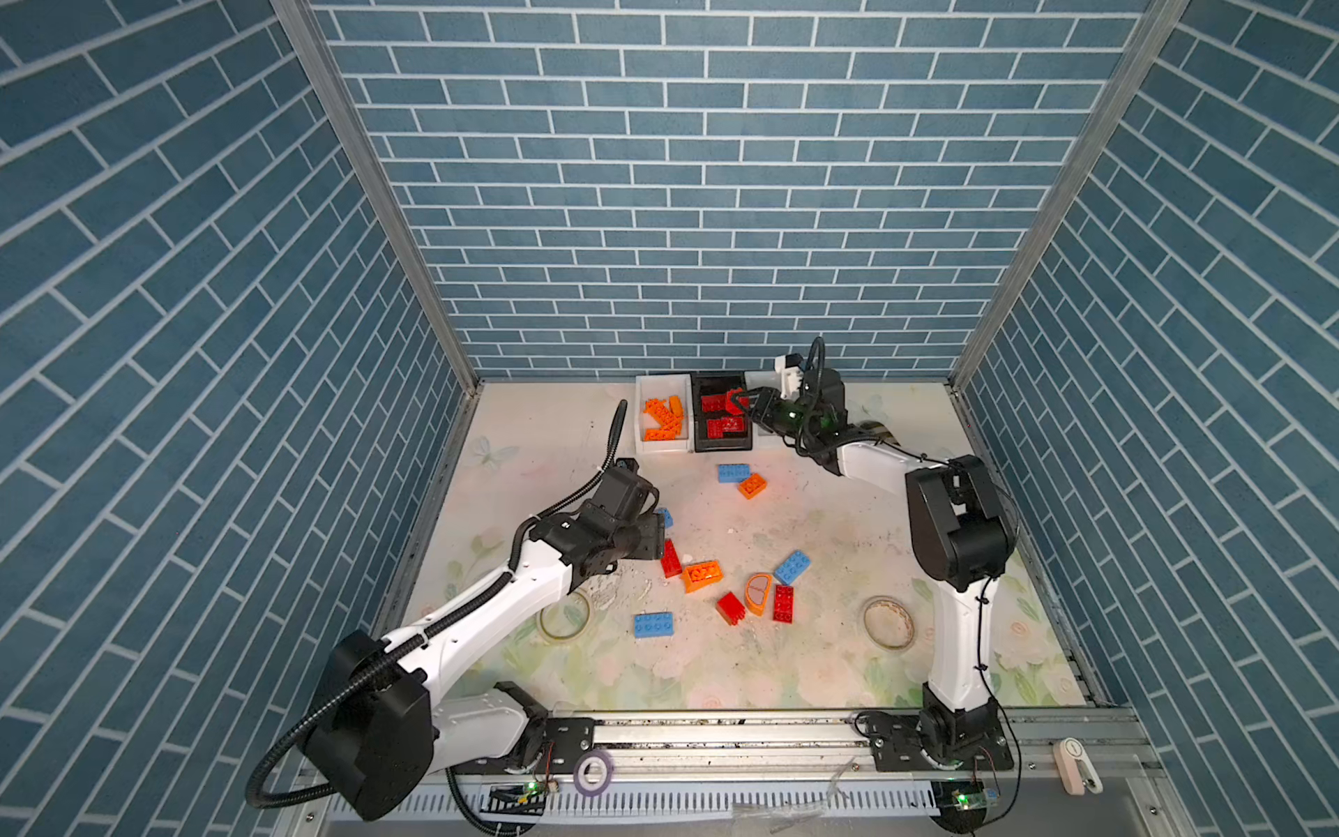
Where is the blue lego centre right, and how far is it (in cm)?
(796, 565), 92.5 cm
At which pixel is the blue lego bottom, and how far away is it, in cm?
(659, 624), 85.3 cm
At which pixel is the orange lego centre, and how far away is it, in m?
(695, 577), 0.895 m
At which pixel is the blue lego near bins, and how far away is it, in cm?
(736, 472), 104.7 cm
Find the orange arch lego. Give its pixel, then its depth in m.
(757, 584), 0.883 m
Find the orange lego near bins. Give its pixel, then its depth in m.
(753, 485), 1.033 m
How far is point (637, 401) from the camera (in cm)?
109.9
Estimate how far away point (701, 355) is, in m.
1.215
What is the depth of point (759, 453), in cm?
107.4
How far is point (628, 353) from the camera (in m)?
1.215
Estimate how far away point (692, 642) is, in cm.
85.4
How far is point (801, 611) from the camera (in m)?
0.885
